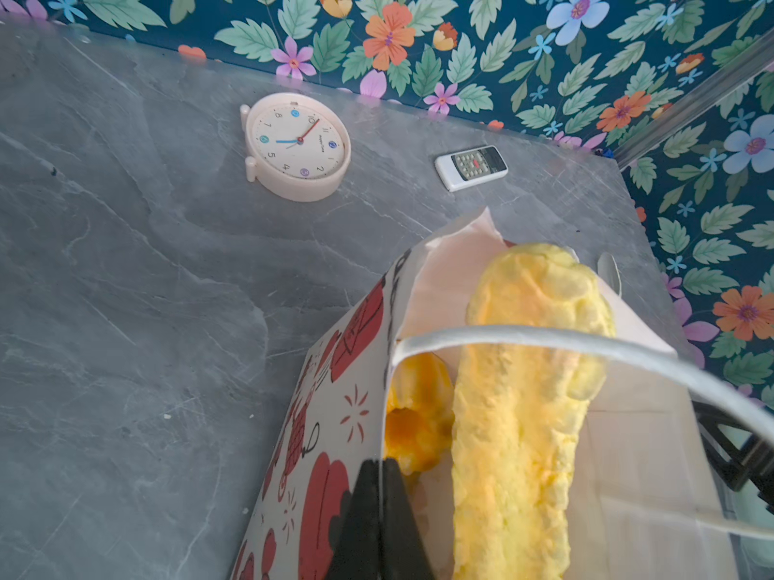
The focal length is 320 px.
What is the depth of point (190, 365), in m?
0.305
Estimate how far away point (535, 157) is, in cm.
60.1
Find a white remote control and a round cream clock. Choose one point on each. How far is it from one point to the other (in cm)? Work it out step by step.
White remote control: at (470, 167), depth ≈ 50.6 cm
Round cream clock: at (296, 134), depth ≈ 39.6 cm
Gap in the image plane ≈ 24.2 cm
Depth gap = 50.6 − 39.6 = 11.0 cm
Straight-line distance = √(gap in the image plane² + depth gap²) = √(24.2² + 11.0²) = 26.6 cm
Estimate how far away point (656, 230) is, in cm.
68.1
